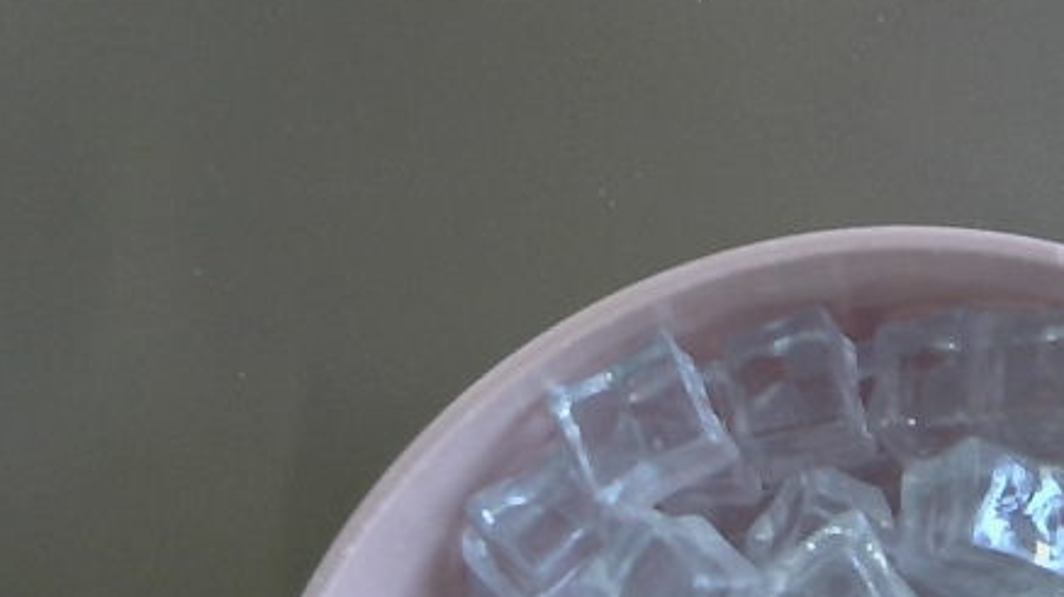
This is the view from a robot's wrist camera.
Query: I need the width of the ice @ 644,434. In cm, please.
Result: approximately 2.5 centimeters
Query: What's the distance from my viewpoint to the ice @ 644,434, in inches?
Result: approximately 7.8 inches
